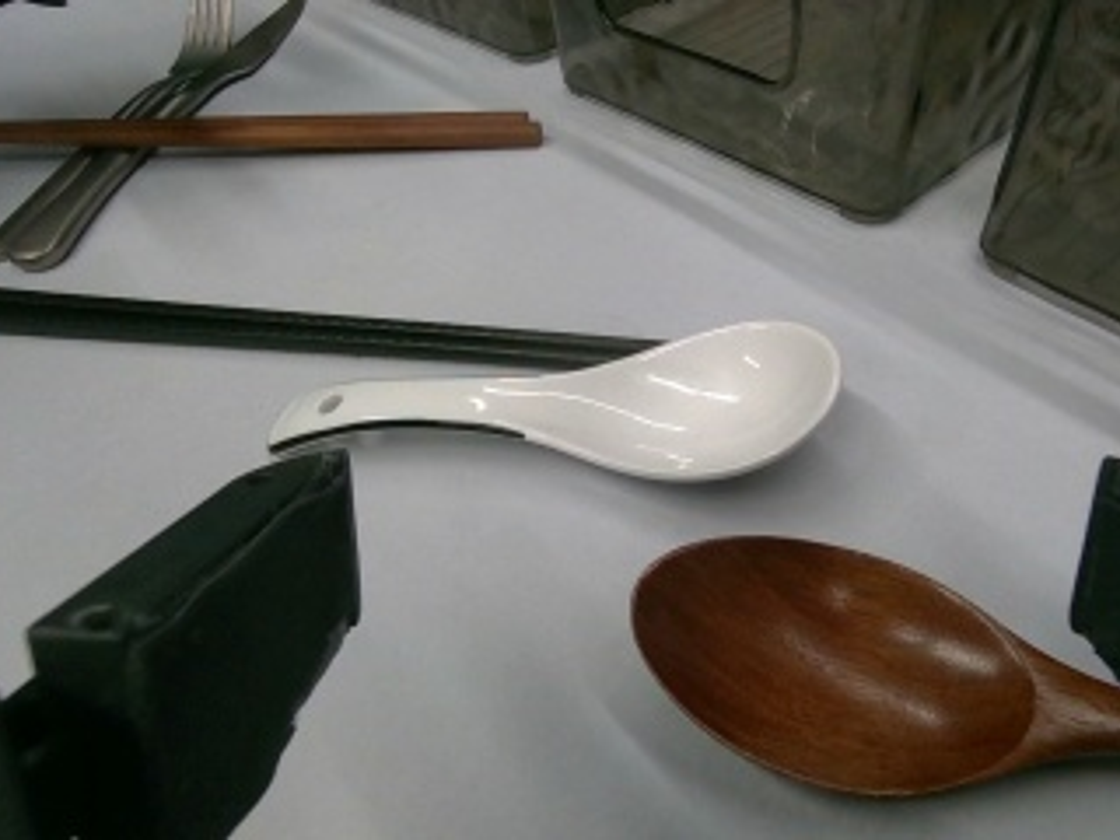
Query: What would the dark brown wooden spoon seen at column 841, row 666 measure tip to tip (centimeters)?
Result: Probably 7.5 centimeters.
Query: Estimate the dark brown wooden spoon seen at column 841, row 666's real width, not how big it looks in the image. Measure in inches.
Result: Around 1.4 inches, I'd say.
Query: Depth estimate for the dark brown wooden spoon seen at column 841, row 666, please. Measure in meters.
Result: It's about 0.126 meters away.
